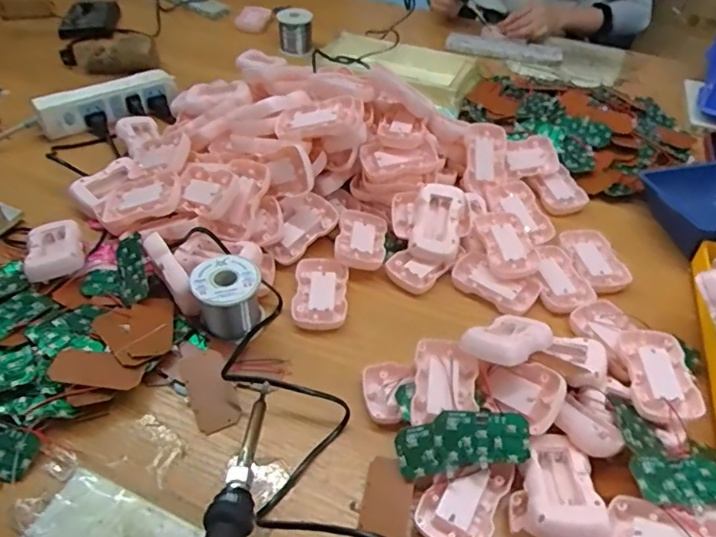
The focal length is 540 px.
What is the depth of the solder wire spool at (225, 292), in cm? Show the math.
Opposite edges: (226, 254), (226, 340)
True size ≈ 8.1 cm
Apparent size = 340 − 254 = 86 px
Depth = focal length × true size ÷ apparent size = 540 × 8.1 ÷ 86 = 50.9 cm
